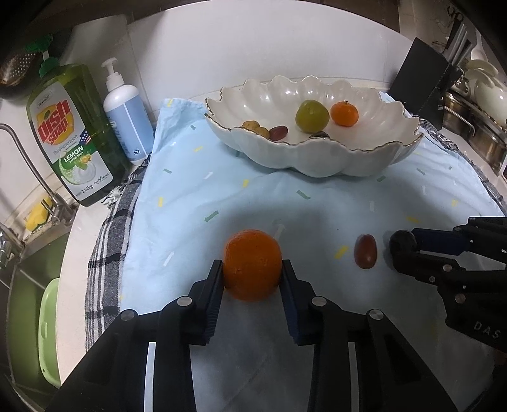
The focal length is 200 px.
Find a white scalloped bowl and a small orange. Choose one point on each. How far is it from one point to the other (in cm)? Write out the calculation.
White scalloped bowl: pixel (384, 136), depth ≈ 21.2 cm
Small orange: pixel (252, 255), depth ≈ 10.6 cm
Offset across the image ≈ 23.0 cm
Depth offset = 21.2 − 10.6 = 10.6 cm
Straight-line distance = √(offset across the image² + depth offset²) = √(23.0² + 10.6²) = 25.3 cm
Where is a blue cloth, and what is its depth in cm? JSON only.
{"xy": [203, 192], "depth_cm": 20.2}
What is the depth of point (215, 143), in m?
0.270
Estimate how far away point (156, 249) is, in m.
0.159
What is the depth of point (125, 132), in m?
0.225
